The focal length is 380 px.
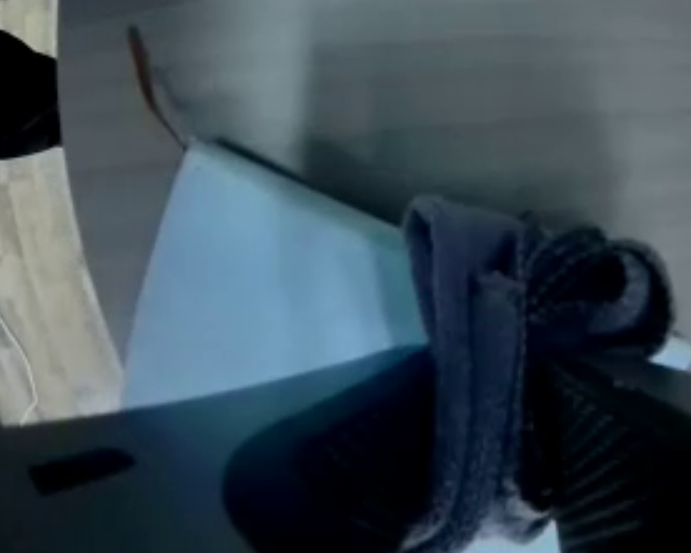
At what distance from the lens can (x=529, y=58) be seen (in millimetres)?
100

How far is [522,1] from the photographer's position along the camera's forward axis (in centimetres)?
9.3

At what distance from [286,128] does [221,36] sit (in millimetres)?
37

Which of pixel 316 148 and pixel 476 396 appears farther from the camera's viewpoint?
pixel 316 148

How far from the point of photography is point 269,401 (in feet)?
0.252

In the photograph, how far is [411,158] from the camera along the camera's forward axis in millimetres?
117

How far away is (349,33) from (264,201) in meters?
0.058

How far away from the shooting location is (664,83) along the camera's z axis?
0.313ft

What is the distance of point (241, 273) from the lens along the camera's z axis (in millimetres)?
126

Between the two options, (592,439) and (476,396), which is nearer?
(592,439)

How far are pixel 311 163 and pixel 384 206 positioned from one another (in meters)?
0.027

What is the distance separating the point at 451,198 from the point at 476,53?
50mm

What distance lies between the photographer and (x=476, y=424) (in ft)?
0.308

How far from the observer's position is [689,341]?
0.447 feet

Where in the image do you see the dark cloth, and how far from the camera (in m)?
[474,334], 0.096 m

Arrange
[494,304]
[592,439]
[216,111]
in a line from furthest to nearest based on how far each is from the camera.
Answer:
[216,111]
[494,304]
[592,439]

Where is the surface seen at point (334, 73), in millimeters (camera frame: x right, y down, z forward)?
(-7, -61, 109)

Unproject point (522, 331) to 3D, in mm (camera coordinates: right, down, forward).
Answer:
(44, 16, 92)
